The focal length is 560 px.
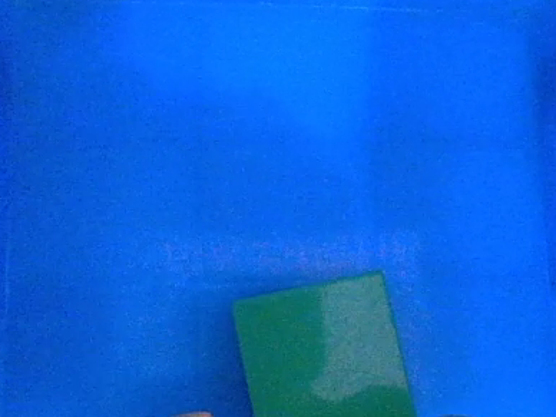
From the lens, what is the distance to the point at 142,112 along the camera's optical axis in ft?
0.44

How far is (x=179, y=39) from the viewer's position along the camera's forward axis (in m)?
0.14

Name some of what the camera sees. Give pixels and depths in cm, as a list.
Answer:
- green brick (324, 386): 10.6 cm

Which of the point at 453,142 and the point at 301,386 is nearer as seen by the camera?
the point at 301,386

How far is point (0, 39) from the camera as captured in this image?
12.8cm

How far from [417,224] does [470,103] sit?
3.4cm

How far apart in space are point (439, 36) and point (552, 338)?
0.08m

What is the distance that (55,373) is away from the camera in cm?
12.1

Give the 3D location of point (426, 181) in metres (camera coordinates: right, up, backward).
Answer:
(0.036, 0.007, -0.133)

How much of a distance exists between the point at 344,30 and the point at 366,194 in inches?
1.63

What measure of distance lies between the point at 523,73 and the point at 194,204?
3.46 inches

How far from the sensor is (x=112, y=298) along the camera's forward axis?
125 millimetres

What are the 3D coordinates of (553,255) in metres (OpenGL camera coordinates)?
(0.067, -0.011, -0.130)

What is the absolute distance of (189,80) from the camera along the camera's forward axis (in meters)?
0.14

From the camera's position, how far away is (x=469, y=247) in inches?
5.14

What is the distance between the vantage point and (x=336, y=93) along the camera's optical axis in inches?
5.39

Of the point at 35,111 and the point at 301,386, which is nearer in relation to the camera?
the point at 301,386
